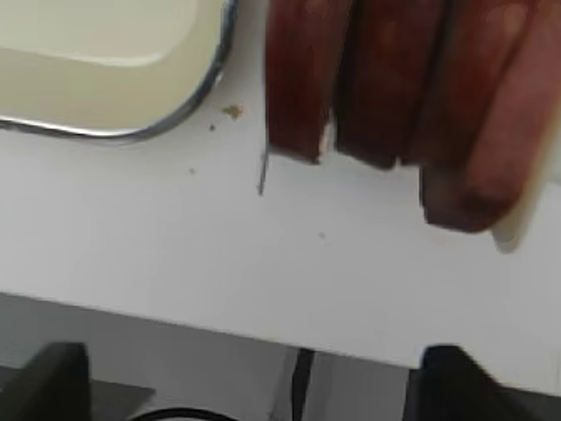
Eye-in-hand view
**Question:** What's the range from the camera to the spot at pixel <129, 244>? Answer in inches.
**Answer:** ~8.7 in

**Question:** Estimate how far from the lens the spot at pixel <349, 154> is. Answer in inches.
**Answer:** ~6.1 in

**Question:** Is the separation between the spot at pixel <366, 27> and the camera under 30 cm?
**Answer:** Yes

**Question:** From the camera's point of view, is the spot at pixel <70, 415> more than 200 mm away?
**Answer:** No

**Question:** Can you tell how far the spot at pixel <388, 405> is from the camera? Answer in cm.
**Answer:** ~65.5 cm

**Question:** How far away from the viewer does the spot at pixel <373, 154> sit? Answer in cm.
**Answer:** ~15.0 cm

